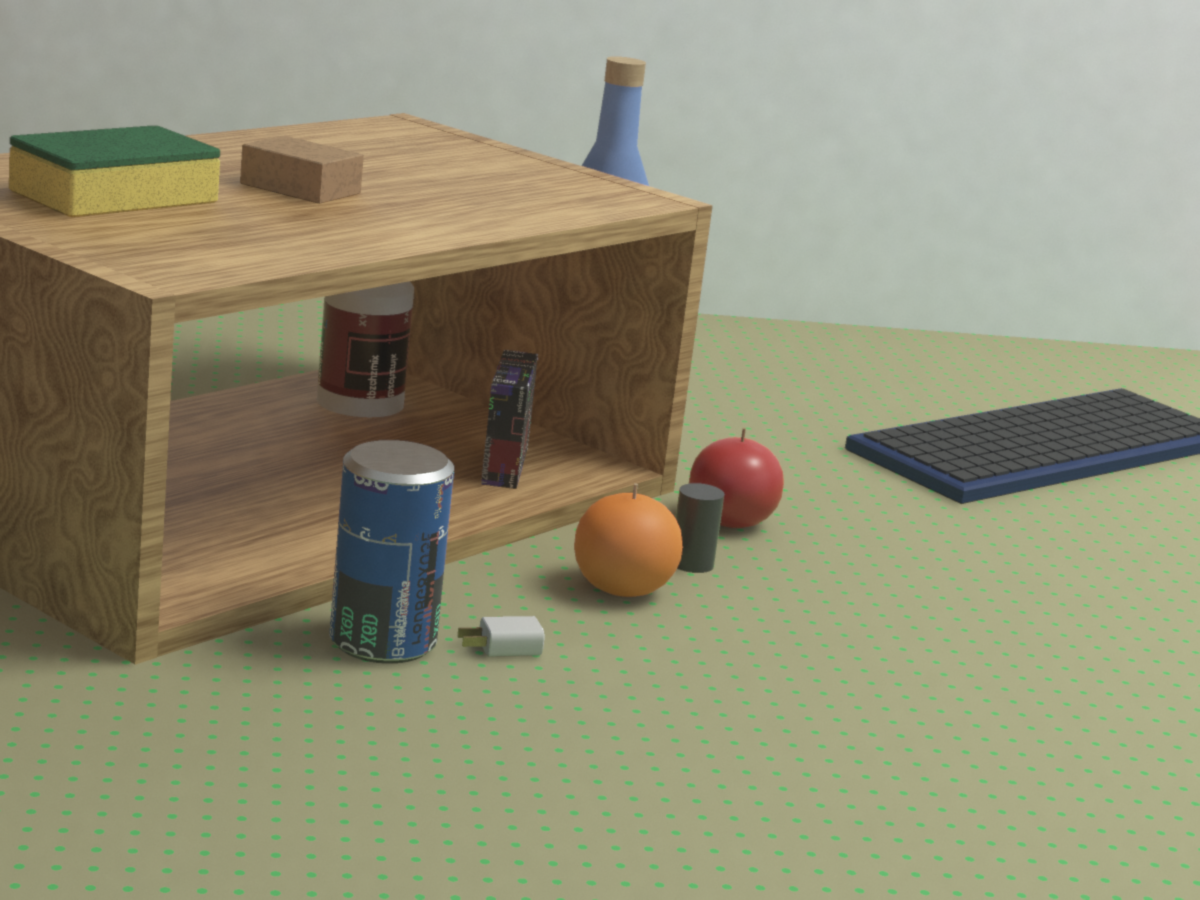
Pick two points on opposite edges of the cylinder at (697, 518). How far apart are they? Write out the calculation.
Actual size ≈ 6.1 cm
Edge pixels: (690, 572), (702, 484)
Apparent size = √((702 − 690)² + (572 − 484)²) = 89 px
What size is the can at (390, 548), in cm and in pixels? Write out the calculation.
Actual size ≈ 13.2 cm
Edge pixels: (380, 662), (400, 441)
Apparent size = √((400 − 380)² + (662 − 441)²) = 222 px
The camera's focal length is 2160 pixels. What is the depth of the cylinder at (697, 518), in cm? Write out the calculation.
Distance = focal length × actual size / apparent size = 2160 × 6.1 / 89 = 148.0 cm
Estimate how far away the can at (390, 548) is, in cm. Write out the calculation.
Distance = focal length × actual size / apparent size = 2160 × 13.2 / 222 = 128.4 cm
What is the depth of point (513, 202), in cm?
150.3
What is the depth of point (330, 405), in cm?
167.0
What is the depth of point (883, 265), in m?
2.121
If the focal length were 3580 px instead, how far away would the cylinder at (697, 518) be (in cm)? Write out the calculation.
Distance = focal length × actual size / apparent size = 3580 × 6.1 / 89 = 245.4 cm
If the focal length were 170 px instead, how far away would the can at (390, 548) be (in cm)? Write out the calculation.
Distance = focal length × actual size / apparent size = 170 × 13.2 / 222 = 10.1 cm
